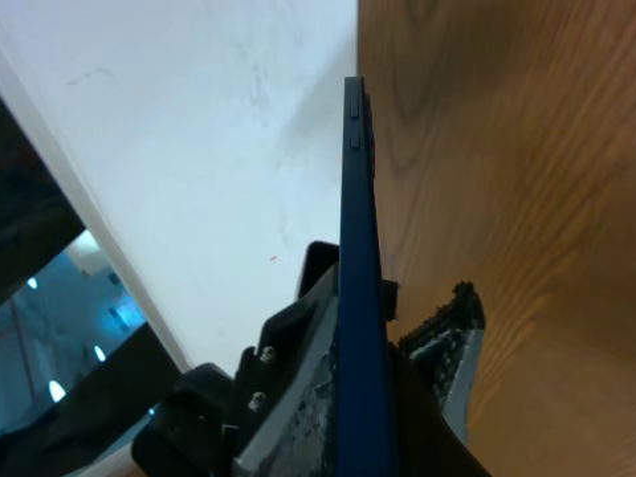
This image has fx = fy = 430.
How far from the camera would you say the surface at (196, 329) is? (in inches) 27.3
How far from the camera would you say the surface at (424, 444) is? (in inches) 2.4
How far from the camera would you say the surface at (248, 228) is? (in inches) 24.7
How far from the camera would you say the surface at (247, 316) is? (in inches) 29.5
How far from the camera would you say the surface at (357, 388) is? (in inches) 2.8
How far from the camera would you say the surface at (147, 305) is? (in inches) 23.7
